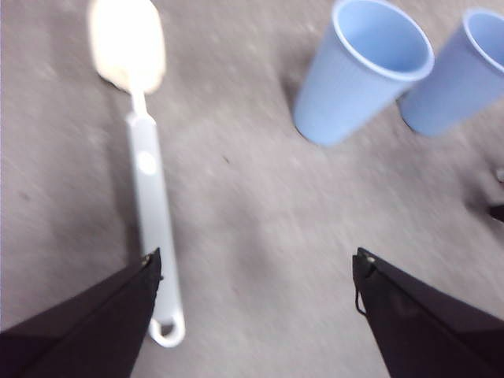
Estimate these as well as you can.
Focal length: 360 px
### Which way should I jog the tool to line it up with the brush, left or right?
left

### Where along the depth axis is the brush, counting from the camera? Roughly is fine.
25 cm

